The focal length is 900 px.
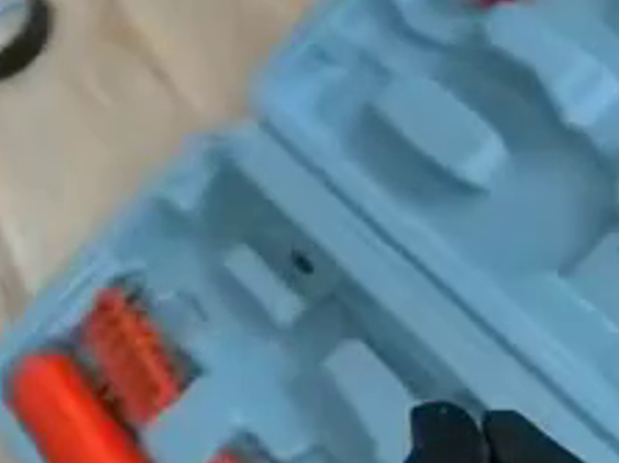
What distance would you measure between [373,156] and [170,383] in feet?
0.312

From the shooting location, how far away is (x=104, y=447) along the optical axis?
27.9 cm

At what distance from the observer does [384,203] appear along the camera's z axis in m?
0.270

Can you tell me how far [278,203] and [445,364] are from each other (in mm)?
75

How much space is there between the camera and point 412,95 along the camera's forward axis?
0.952ft

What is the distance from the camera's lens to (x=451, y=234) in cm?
27.0

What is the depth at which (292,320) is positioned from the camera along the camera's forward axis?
0.904ft

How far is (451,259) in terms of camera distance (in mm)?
258

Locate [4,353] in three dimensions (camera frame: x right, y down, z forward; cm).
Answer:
(-10.4, 4.3, 32.0)

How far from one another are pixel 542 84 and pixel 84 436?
0.177m

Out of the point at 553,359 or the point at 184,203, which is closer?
the point at 553,359

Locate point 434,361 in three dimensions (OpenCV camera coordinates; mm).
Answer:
(35, 36, 247)

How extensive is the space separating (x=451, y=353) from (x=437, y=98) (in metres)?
0.086

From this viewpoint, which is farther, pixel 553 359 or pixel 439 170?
pixel 439 170

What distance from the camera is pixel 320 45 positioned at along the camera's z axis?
0.308m

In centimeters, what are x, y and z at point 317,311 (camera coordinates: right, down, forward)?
(0.3, 2.5, 27.4)

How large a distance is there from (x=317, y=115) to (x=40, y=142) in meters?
0.127

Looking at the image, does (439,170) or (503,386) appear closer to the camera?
(503,386)

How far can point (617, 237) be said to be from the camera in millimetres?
252

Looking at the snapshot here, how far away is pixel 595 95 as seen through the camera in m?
0.265

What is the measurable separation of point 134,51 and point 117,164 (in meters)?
0.050

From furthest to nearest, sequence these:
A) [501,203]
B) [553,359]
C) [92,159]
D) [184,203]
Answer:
[92,159], [184,203], [501,203], [553,359]

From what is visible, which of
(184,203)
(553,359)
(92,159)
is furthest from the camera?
(92,159)
